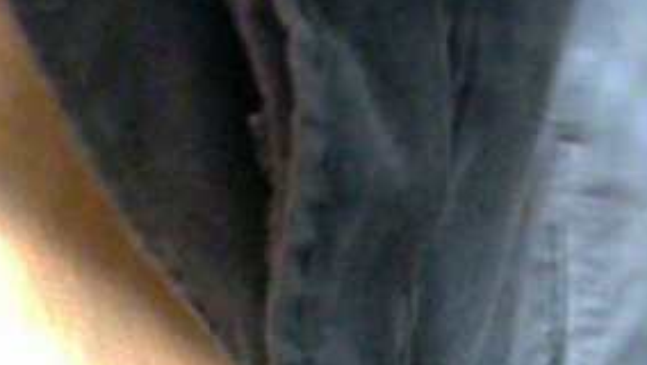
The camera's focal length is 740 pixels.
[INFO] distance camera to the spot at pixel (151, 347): 19 centimeters
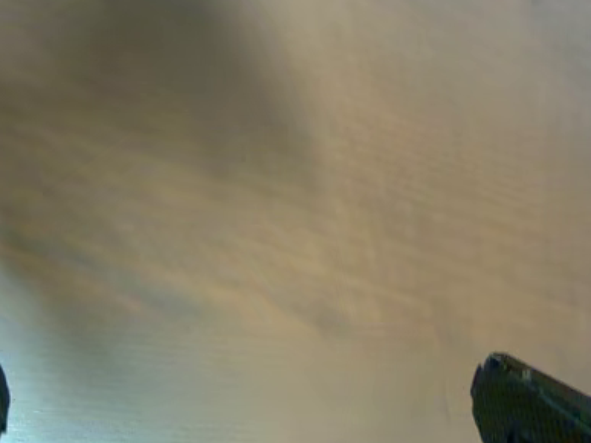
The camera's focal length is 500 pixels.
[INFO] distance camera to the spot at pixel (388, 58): 28 centimeters
